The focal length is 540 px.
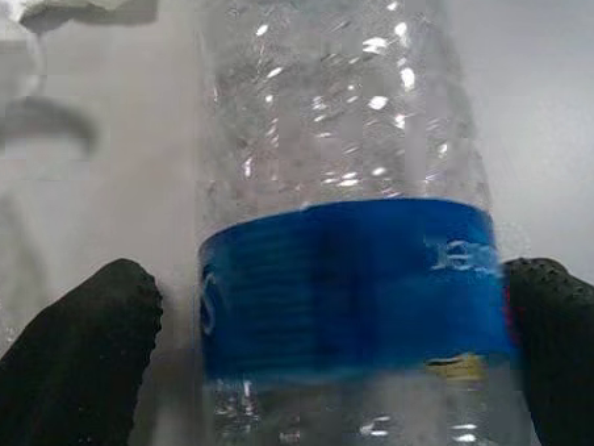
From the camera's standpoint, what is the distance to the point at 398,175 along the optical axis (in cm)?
8.8

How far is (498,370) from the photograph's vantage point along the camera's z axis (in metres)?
0.075

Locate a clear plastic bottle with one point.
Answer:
(344, 283)

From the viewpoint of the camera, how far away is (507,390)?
7.7cm

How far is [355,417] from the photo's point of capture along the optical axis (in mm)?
76

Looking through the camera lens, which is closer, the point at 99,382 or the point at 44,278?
the point at 99,382

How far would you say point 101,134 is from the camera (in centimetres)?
13.3

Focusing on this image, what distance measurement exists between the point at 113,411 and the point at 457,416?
4.9 cm

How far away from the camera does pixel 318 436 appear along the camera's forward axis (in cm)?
7.8

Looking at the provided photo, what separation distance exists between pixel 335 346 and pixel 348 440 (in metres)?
0.014

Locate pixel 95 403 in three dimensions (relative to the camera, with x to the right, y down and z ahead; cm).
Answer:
(-2.7, 2.4, 6.9)

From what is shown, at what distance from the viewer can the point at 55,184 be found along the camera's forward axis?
0.125 m

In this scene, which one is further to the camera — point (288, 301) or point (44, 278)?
point (44, 278)

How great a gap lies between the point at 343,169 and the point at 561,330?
0.041m

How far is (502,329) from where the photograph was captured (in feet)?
0.251

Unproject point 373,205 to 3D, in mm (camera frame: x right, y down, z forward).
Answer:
(11, -2, 76)
